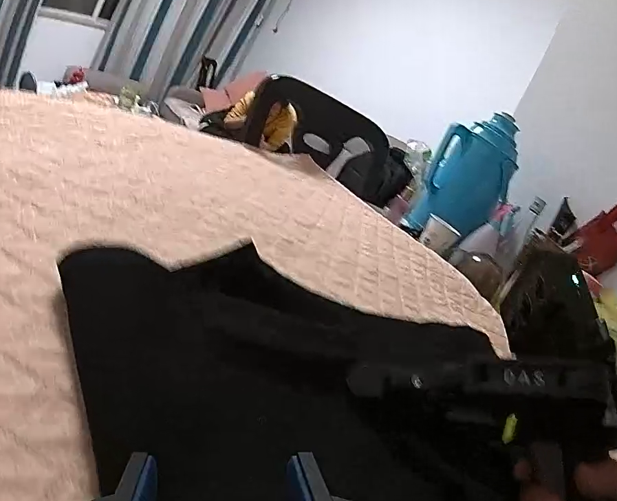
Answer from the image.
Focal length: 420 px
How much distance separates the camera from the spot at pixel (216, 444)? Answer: 152 millimeters
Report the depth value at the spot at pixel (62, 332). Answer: 169 millimeters
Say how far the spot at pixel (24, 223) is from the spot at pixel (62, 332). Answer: 109 millimeters
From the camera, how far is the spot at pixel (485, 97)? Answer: 2529 millimeters
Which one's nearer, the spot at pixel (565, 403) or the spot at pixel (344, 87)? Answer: the spot at pixel (565, 403)
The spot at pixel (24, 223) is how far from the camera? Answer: 230 millimeters
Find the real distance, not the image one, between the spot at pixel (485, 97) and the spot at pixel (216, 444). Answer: 2911 millimeters
